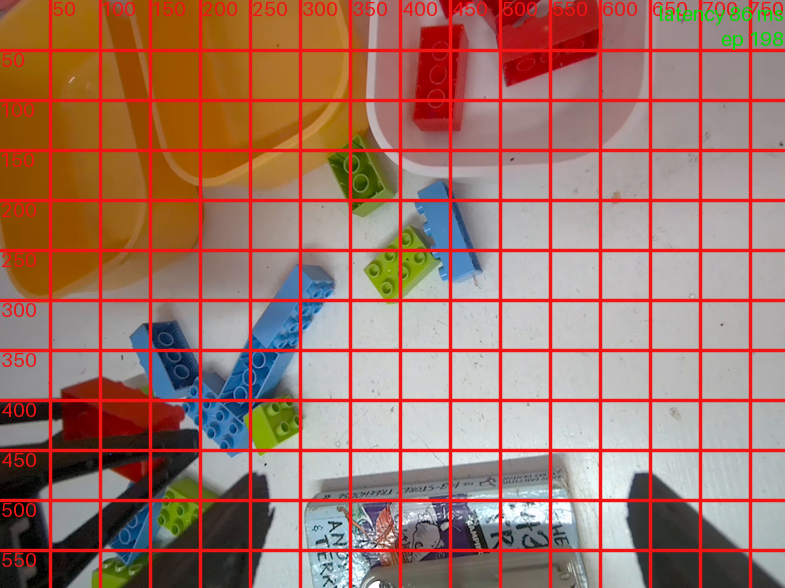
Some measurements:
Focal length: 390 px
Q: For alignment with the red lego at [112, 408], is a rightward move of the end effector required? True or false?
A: False.
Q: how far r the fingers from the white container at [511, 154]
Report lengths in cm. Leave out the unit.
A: 23.4
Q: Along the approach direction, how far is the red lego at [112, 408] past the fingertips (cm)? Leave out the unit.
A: 8.7
